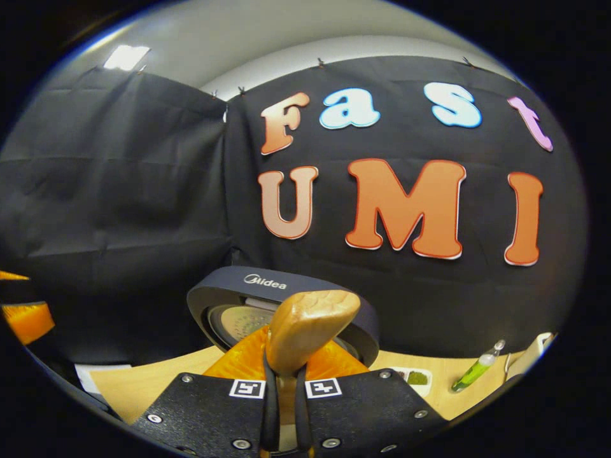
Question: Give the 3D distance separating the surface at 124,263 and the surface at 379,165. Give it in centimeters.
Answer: approx. 109.6 cm

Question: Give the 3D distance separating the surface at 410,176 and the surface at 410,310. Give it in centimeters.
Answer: approx. 48.2 cm

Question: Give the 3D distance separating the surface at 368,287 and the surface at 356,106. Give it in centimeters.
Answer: approx. 76.2 cm

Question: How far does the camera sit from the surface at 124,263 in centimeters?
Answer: approx. 60.6 cm

